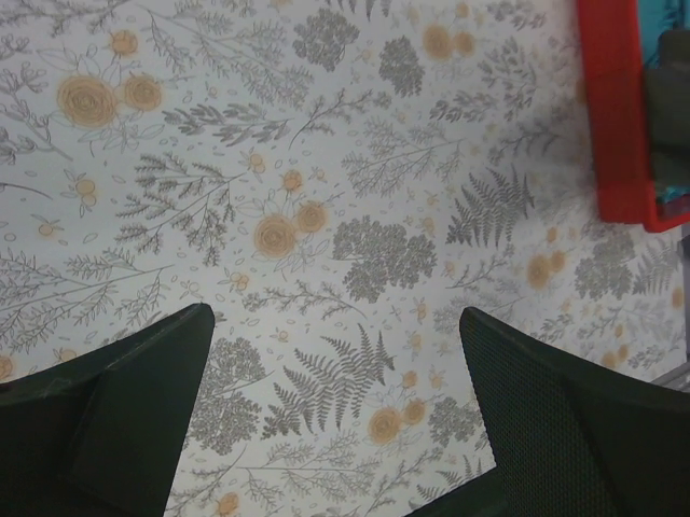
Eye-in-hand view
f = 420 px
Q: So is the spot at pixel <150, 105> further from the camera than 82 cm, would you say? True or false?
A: false
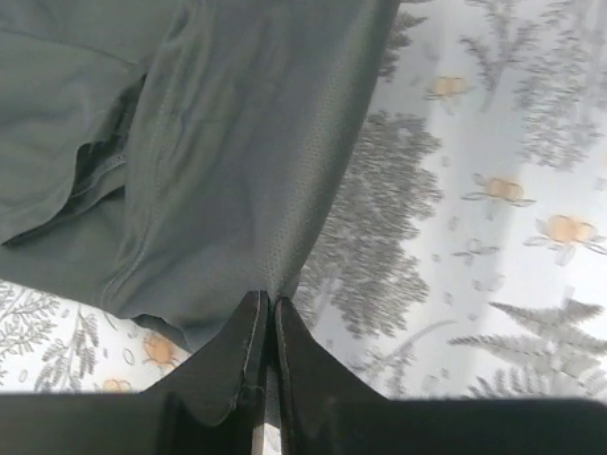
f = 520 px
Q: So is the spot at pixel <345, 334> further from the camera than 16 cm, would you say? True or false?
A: true
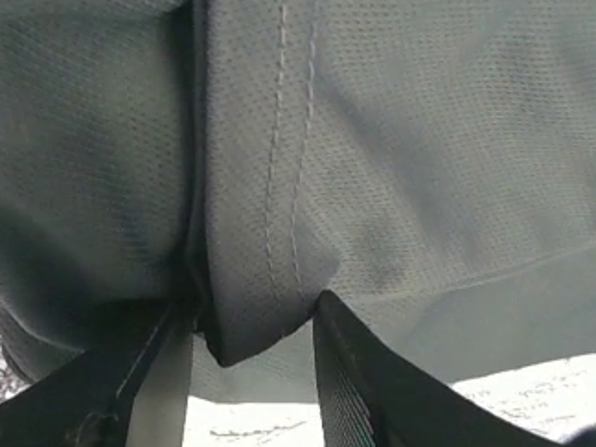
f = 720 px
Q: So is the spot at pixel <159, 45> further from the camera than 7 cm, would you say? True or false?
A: true
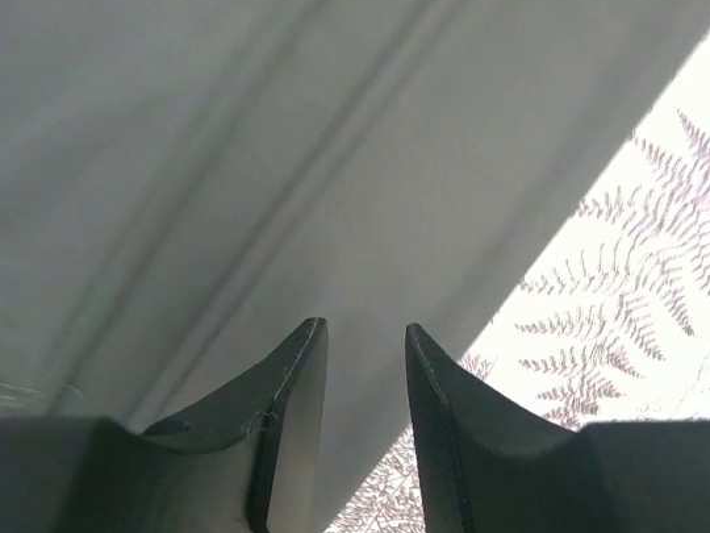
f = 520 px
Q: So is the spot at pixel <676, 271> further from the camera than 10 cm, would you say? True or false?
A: true
